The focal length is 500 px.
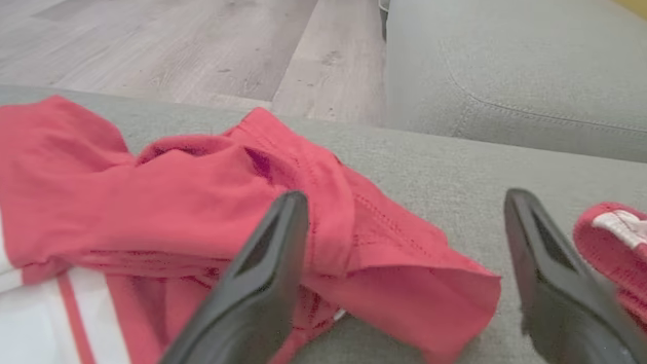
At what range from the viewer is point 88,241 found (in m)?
0.17

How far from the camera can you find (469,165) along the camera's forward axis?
0.33 m

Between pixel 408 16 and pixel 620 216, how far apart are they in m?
0.84

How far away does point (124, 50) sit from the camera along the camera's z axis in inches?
54.18

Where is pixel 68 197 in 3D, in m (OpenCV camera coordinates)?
(-0.089, 0.005, 0.192)

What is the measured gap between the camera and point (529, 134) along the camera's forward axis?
0.55m

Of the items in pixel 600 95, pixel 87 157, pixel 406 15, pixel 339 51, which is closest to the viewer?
pixel 87 157

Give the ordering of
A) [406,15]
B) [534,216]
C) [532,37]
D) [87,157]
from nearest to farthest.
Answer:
[534,216], [87,157], [532,37], [406,15]

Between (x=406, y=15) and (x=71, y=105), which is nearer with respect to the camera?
(x=71, y=105)

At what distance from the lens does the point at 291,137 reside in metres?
0.24

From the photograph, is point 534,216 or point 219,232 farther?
point 219,232

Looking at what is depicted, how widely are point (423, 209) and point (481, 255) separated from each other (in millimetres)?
43

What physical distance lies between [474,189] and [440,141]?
0.225ft

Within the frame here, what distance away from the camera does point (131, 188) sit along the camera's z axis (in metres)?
0.17

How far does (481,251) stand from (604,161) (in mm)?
188

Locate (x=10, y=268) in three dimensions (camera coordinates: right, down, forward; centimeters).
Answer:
(-9.8, 2.8, 17.6)

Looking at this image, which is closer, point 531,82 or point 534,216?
point 534,216

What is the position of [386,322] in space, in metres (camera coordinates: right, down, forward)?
(0.022, 0.048, 0.173)

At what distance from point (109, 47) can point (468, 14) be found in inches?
38.95

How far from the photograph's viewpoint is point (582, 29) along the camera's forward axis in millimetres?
765

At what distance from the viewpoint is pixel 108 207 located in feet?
0.59

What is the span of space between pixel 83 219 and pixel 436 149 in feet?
0.75

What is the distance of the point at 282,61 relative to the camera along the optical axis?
145.6cm
